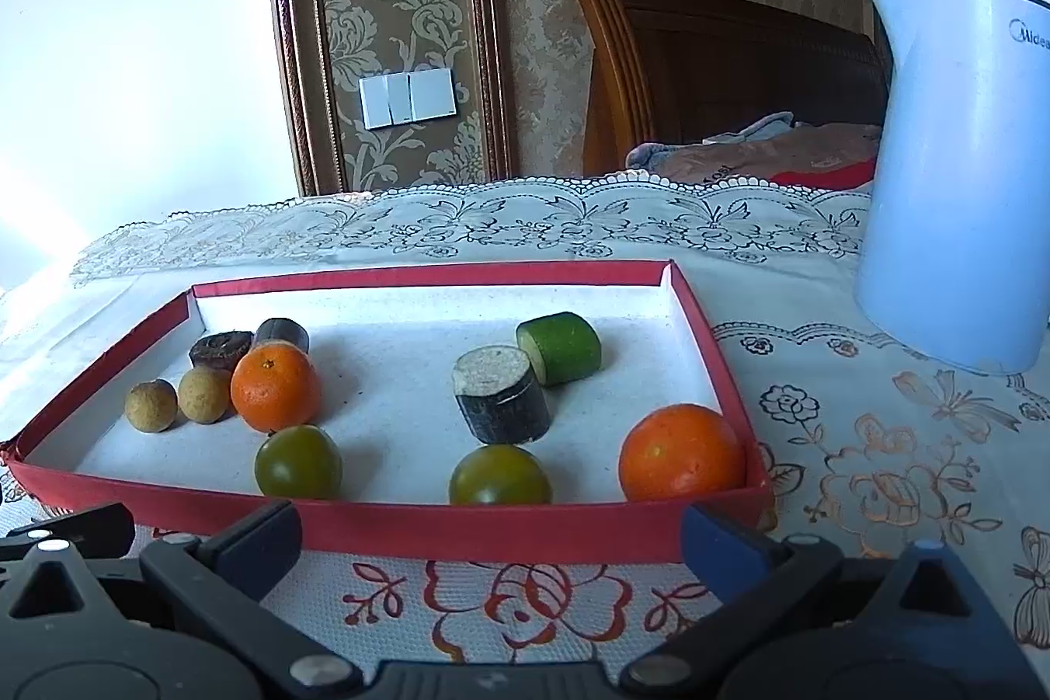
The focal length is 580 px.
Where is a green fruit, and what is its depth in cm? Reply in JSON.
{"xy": [497, 475], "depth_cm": 18.5}
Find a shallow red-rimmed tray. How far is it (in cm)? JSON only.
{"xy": [376, 325], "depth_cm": 34.7}
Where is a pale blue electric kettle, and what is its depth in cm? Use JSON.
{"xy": [971, 220], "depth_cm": 23.0}
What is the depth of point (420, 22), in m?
0.877
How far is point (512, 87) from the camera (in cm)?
107.8
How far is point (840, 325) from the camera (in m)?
0.306
